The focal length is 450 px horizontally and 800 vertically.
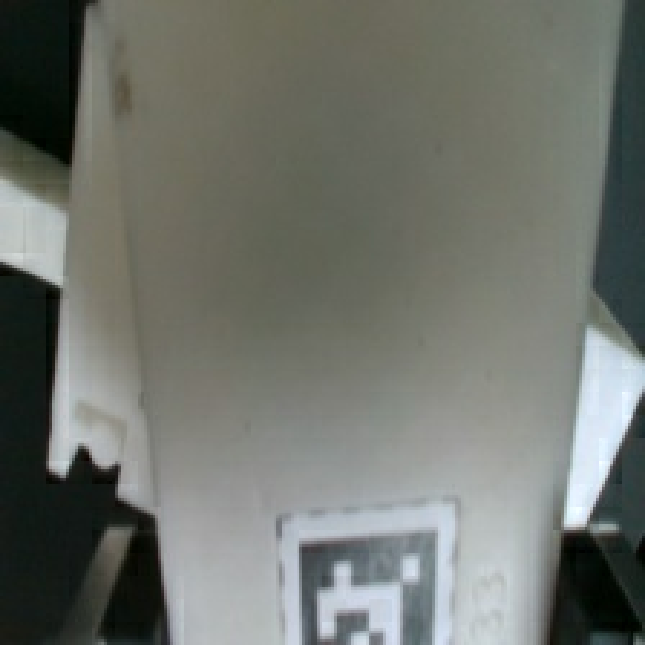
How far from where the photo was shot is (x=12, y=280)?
22.3cm

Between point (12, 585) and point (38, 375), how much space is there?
0.286 feet

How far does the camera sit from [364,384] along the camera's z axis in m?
0.061

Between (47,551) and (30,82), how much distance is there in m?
0.151

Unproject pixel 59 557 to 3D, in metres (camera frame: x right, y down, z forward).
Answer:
(-0.157, 0.079, 0.266)

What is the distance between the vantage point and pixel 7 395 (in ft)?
0.779

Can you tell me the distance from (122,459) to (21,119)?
159 millimetres

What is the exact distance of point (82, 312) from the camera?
97mm

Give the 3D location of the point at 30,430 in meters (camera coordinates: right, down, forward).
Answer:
(-0.159, 0.034, 0.244)

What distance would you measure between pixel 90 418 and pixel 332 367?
0.230ft

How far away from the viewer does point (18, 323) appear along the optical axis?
22.9cm

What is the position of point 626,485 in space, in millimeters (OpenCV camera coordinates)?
(178, 56, 271)

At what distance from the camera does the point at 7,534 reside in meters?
0.259

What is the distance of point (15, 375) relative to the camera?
236 millimetres

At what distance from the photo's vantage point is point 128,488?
0.355ft

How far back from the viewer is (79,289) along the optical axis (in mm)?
96
